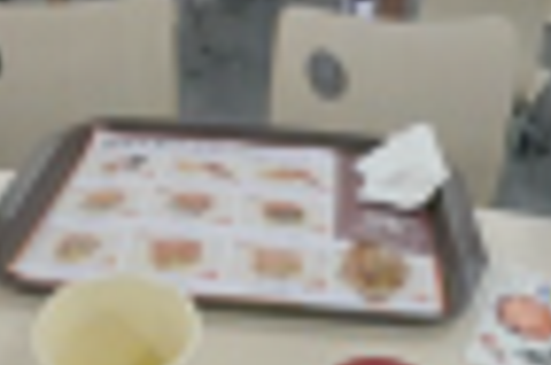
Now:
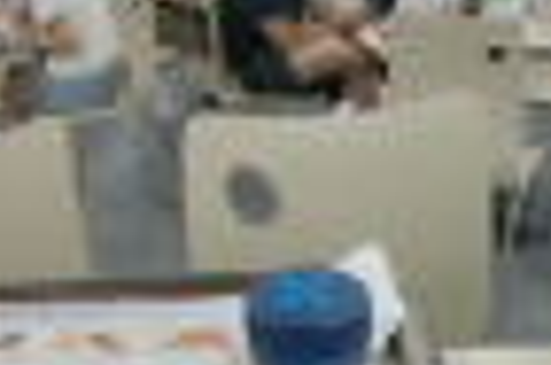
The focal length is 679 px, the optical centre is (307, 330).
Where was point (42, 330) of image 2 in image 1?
[161, 155]
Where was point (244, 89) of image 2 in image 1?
out of view
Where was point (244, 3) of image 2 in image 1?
out of view
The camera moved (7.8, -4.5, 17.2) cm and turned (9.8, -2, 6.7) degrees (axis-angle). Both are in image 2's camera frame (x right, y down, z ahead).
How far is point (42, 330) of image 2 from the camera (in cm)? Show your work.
In image 1: (161, 155)
Lens distortion: too large to triangulate
Estimated depth ~ 53.4 cm
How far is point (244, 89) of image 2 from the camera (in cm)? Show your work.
In image 1: out of view, so can't triangulate
Estimated depth ~ 252.7 cm
